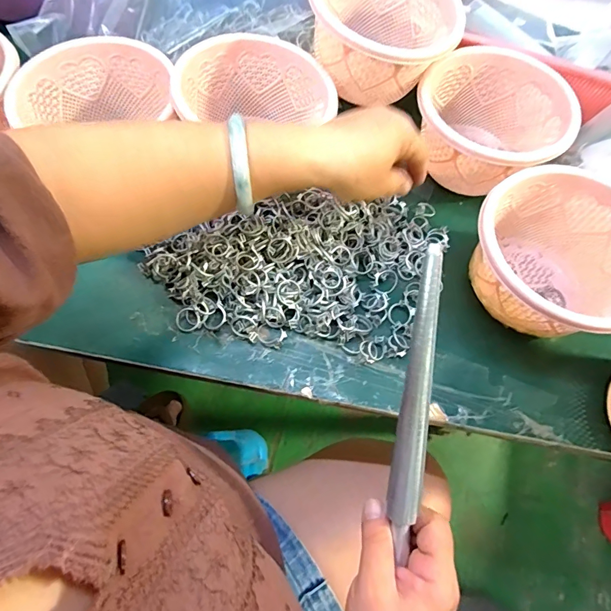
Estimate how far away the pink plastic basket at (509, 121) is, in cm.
41.9
